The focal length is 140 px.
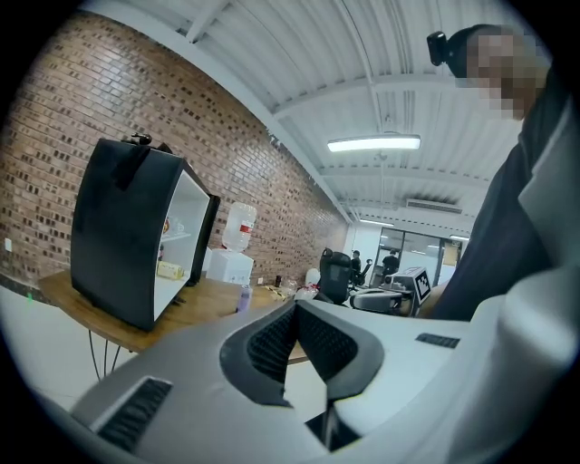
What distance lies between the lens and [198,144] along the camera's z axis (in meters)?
1.034

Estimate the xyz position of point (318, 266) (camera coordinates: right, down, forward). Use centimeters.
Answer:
(74.5, 102.3, 374.6)

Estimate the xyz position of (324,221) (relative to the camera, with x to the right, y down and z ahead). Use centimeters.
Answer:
(87.1, -24.0, 357.2)

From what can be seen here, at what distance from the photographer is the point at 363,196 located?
3.700 metres

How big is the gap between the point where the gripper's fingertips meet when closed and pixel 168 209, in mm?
358

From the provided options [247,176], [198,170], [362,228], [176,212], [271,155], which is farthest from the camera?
[362,228]

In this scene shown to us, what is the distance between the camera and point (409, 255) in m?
4.037

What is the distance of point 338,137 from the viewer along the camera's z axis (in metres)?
1.944

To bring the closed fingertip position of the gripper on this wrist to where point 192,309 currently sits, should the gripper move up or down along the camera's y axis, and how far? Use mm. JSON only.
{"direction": "down", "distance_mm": 264}

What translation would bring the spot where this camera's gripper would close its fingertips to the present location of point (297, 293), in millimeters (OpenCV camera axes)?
(81, 936, 1940)

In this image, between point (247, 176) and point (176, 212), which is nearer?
point (176, 212)

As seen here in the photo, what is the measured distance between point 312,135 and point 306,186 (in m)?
0.940

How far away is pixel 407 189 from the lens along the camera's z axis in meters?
2.590

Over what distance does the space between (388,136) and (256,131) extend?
157.9 cm

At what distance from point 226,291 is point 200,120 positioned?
5.038ft

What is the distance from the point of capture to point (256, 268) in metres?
1.930

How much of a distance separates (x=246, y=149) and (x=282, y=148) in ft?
2.132

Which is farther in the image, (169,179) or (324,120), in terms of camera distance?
(324,120)

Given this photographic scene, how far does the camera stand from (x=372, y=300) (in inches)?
9.06

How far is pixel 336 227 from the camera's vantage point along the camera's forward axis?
14.440ft

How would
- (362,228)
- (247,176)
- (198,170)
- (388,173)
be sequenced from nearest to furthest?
(198,170) < (247,176) < (388,173) < (362,228)

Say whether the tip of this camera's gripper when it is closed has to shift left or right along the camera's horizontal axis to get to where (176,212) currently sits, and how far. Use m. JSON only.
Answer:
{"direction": "left", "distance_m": 0.582}

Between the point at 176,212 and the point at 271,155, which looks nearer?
the point at 176,212

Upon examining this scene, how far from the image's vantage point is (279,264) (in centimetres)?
235.5

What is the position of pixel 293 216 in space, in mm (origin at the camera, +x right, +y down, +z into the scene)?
(20, -258, 2418)

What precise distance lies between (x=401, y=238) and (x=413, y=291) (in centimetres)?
536.0

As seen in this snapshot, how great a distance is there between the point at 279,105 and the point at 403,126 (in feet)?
5.754
